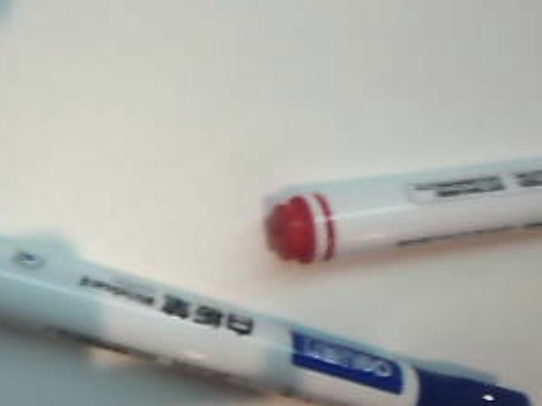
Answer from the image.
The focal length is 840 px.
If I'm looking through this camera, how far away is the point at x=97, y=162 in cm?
17.7
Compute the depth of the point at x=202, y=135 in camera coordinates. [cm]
18.4
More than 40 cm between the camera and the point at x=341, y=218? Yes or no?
No
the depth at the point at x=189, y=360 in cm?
17.3
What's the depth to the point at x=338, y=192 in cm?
18.7
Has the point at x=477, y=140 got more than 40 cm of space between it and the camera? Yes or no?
No
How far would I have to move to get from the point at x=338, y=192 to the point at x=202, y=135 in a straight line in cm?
3.2
